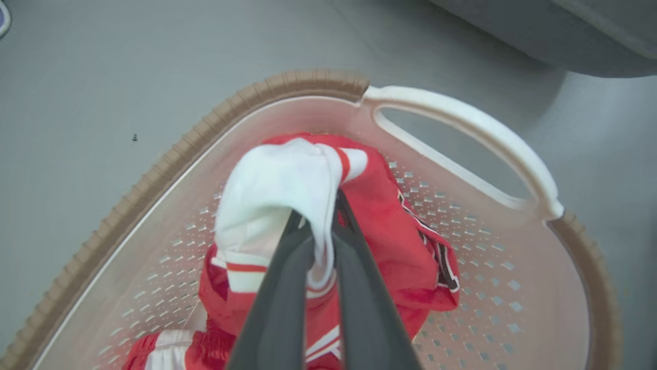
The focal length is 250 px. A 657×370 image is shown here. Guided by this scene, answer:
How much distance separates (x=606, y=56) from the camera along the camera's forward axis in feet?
0.719

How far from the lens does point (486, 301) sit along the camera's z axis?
16.8 centimetres

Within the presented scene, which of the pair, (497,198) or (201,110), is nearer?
(497,198)

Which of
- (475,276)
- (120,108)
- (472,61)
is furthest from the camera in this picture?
(472,61)

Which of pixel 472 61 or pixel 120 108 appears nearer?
pixel 120 108

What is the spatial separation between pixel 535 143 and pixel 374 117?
278mm

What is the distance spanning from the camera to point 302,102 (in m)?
0.150

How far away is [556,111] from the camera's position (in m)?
0.314

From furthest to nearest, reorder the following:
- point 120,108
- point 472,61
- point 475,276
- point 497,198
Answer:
point 472,61 → point 120,108 → point 475,276 → point 497,198

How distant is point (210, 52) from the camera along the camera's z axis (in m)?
0.310

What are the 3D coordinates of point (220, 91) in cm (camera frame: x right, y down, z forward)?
(-13.1, -10.3, 30.0)

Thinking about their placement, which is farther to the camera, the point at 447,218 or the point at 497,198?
the point at 447,218

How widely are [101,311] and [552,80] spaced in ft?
1.682

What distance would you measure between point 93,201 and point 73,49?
204mm

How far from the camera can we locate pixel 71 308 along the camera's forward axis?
0.121 metres

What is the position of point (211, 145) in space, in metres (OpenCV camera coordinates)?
(-0.068, -0.018, 0.144)

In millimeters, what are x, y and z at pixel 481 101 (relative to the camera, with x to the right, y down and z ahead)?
(192, -96, 312)

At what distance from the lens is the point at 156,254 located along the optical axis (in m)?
0.159

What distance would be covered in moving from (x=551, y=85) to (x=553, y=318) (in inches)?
12.94

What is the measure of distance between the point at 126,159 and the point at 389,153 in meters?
0.291

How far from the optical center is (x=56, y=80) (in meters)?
0.290

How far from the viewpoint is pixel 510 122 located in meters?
0.308

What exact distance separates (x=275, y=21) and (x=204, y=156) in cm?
26.2
